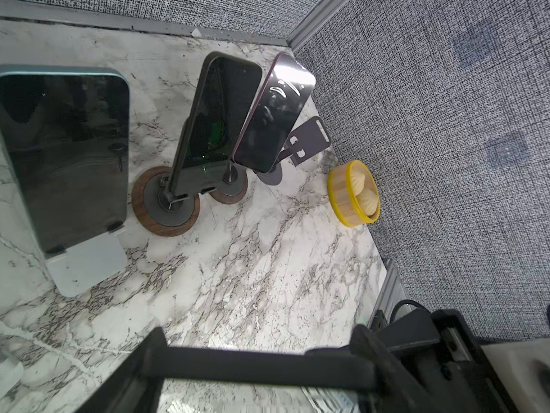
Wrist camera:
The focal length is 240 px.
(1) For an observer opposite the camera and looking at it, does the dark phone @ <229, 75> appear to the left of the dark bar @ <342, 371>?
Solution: no
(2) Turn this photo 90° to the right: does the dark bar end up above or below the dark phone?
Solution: below
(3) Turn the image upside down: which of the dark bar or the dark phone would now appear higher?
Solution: the dark bar
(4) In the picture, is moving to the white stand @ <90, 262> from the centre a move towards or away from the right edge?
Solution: away from
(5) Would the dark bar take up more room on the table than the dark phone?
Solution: no
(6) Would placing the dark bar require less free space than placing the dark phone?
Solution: yes
